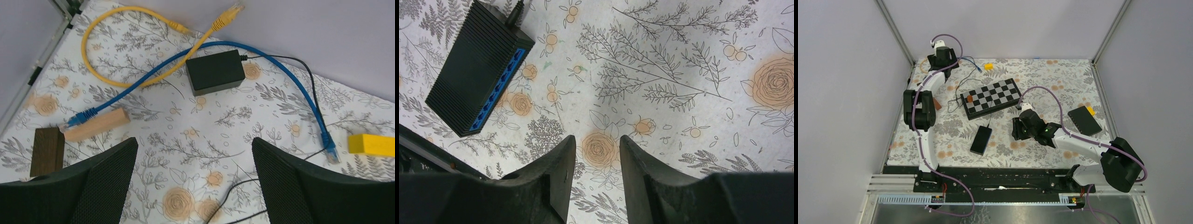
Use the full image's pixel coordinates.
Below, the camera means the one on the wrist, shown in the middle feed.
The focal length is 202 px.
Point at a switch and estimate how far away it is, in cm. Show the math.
Position in the image: (478, 70)
Endpoints: (452, 129), (506, 17)
Span in the image = √((506 − 452)² + (129 − 17)²) = 124 px
True span ≈ 14.3 cm
Distance from the camera = focal length × true span / span in the image = 202 × 14.3 / 124 = 23.3 cm
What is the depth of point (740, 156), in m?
0.182
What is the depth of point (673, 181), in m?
0.066
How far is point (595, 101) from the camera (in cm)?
21.1
